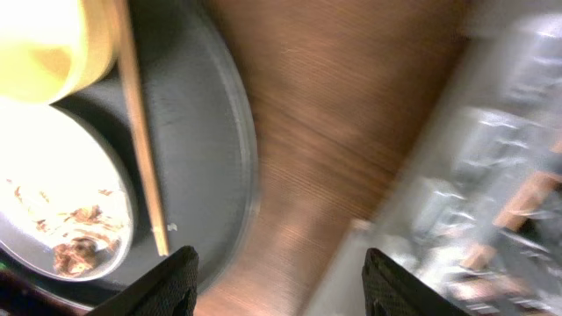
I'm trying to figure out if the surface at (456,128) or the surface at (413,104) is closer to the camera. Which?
The surface at (456,128)

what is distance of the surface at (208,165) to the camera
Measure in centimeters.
Roughly 24.2 cm

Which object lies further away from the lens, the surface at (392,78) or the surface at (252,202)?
The surface at (252,202)

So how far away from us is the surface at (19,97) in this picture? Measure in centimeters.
Roughly 20.5 cm

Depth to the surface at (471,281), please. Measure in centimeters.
Roughly 20.4 cm

